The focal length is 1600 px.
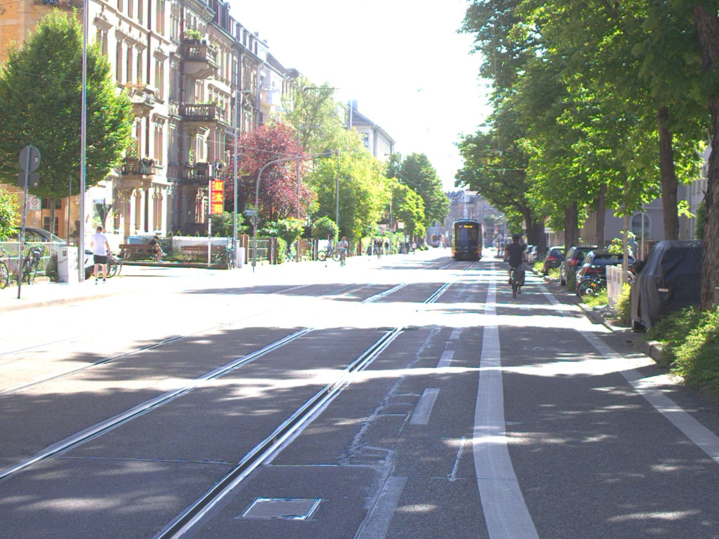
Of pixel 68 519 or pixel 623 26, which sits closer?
pixel 68 519

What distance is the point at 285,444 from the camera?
11.6 m

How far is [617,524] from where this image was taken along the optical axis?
848 cm

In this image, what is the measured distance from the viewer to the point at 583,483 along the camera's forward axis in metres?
9.92

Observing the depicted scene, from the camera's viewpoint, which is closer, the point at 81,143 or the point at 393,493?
the point at 393,493

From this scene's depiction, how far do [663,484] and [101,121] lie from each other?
132 feet

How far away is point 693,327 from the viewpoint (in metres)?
20.5

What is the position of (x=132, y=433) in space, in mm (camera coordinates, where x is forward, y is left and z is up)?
(11886, 1684, -1213)

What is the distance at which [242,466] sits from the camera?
408 inches

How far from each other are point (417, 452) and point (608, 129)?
1292 inches

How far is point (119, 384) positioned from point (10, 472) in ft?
17.7

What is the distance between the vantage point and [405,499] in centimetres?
920

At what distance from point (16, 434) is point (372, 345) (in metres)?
10.2

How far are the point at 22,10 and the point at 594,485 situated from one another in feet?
215

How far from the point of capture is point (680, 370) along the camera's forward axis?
747 inches

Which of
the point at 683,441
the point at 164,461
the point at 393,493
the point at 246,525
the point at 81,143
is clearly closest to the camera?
the point at 246,525

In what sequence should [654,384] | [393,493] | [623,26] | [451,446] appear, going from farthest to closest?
[623,26] > [654,384] > [451,446] > [393,493]

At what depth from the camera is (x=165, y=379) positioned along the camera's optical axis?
16.1m

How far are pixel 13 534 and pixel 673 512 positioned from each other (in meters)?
3.60

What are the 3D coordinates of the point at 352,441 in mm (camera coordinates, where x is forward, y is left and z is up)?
(11488, 52, -1230)

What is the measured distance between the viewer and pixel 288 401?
14.3 metres

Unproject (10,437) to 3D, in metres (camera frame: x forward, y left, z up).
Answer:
(11.44, 2.49, -1.19)
